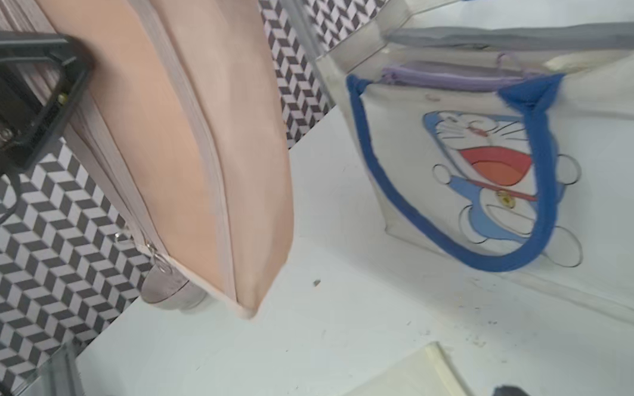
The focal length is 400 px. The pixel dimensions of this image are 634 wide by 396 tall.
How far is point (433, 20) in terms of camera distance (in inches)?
17.91

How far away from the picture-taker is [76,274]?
63.2 cm

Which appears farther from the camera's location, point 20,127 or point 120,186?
point 120,186

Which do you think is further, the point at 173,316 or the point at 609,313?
the point at 173,316

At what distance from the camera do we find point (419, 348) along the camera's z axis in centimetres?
40.5

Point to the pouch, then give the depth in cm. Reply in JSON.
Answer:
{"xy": [176, 62], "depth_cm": 15.1}

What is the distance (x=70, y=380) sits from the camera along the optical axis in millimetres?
574

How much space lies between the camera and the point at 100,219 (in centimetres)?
63.5

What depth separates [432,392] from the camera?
37.0cm

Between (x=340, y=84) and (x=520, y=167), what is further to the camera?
(x=340, y=84)

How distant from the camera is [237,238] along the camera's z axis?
20.4 centimetres

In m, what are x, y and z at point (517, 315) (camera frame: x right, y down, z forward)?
(0.183, 0.101, 0.392)

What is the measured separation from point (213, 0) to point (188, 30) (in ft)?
0.045

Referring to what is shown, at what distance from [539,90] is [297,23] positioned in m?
0.683

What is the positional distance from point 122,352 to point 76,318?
0.461ft

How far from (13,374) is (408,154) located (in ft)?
2.277

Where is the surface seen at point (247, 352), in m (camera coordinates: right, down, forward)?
(-0.086, 0.176, 0.484)

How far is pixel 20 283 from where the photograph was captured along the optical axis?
1.916 feet
